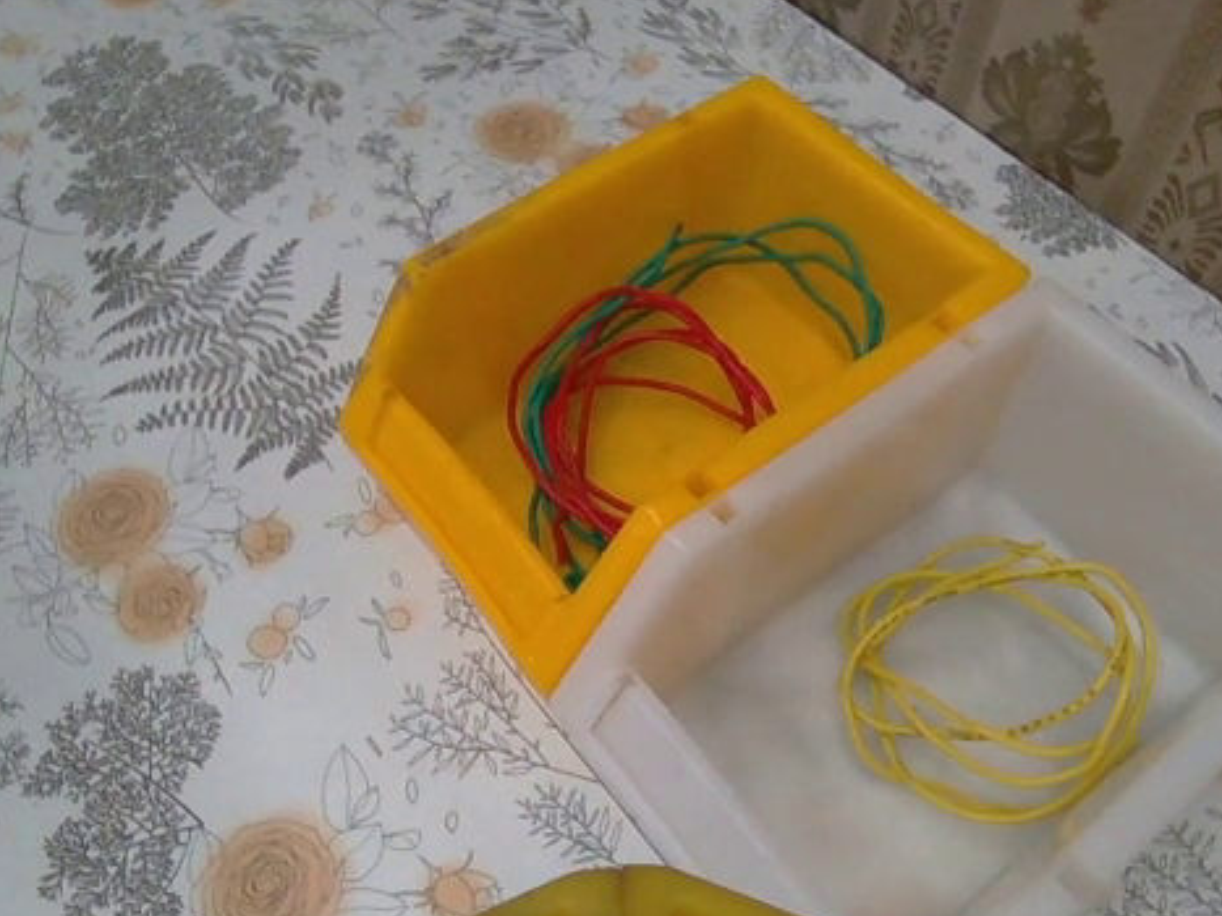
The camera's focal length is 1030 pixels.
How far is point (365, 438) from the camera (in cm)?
32.7
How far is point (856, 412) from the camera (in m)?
0.270
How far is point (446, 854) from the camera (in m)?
0.293
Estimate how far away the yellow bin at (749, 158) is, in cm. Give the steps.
True span ~ 18.2 cm
Edge pixels: (420, 527), (860, 149)
Apparent span = sqrt((860 - 420)**2 + (527 - 149)**2) = 580 px
Depth = focal length * true span / apparent span = 1030 * 18.2 / 580 = 32.3 cm
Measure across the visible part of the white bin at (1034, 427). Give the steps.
True span ~ 11.9 cm
Edge pixels: (795, 448), (1157, 829)
Apparent span = sqrt((1157 - 795)**2 + (829 - 448)**2) = 526 px
